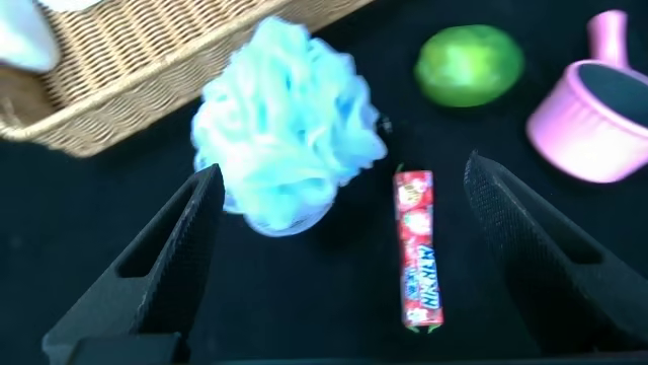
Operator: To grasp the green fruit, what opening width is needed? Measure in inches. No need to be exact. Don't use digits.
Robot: three inches
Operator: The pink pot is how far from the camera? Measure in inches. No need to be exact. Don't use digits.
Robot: nine inches
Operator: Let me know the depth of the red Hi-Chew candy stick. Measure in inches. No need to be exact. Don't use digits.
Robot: eleven inches
